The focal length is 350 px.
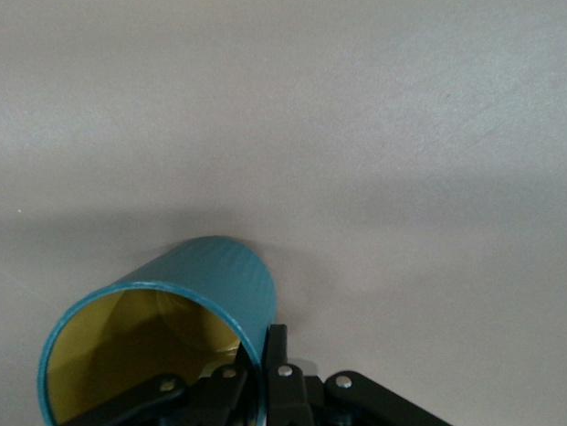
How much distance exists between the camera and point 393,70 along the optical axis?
0.200m

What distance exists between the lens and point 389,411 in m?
0.094

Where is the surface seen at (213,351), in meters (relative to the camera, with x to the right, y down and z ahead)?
(-0.042, 0.083, 0.212)

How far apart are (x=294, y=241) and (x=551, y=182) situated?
156mm

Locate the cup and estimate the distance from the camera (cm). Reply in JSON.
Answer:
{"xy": [159, 331], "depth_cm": 20.1}

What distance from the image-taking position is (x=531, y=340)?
216 mm

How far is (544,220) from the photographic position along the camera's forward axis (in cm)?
20.8

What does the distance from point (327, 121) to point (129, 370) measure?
0.166m

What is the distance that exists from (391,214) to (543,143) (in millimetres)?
98

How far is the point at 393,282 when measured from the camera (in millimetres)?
214

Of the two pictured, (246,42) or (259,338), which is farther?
(246,42)

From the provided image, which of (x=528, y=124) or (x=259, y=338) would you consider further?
(x=528, y=124)

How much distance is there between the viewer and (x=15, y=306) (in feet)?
0.721

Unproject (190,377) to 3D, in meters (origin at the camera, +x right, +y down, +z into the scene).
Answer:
(-0.050, 0.087, 0.188)

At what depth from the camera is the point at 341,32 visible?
19.7cm

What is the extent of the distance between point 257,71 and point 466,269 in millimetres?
170

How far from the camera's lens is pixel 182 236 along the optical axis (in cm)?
21.3

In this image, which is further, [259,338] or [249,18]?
[249,18]
